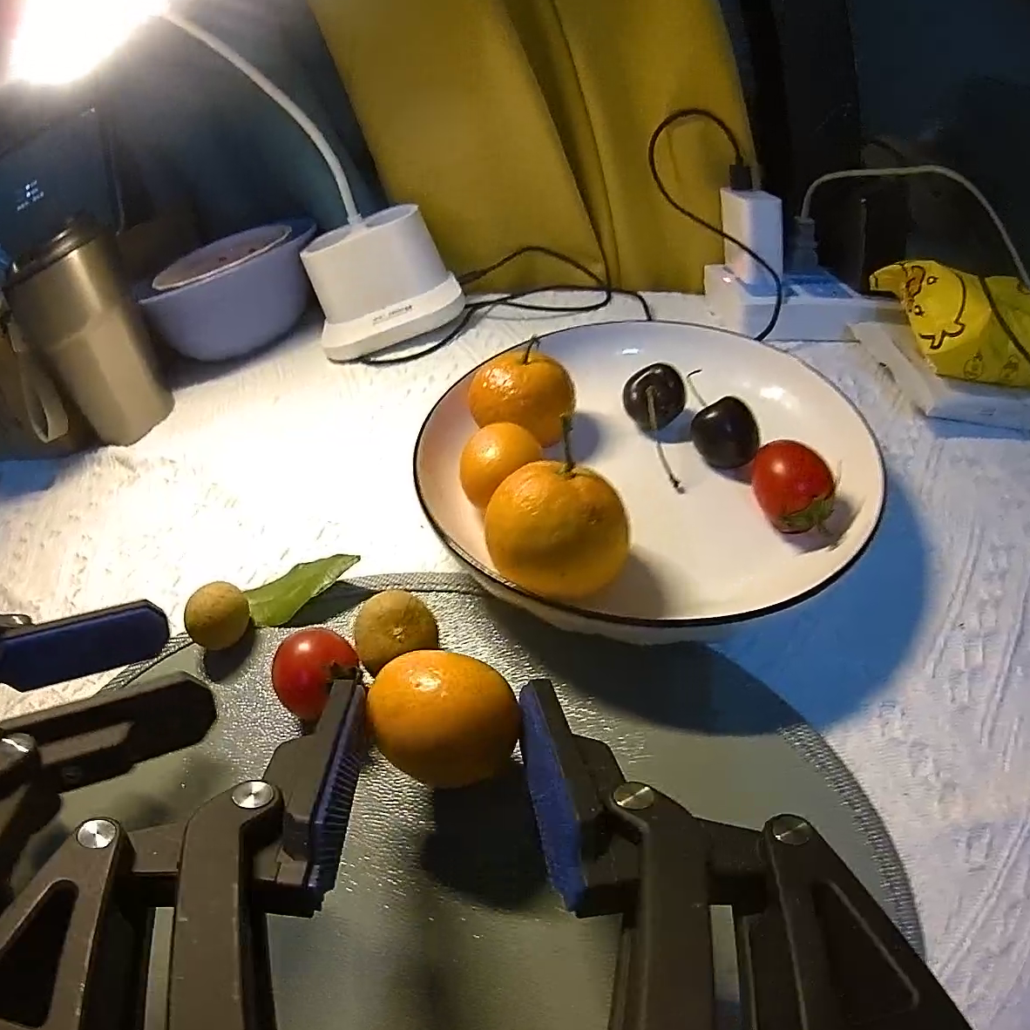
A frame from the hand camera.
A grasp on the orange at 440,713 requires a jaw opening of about 3 centimetres.
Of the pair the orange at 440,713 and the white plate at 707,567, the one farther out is the white plate.
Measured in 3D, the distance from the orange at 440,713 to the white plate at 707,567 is 11 centimetres.
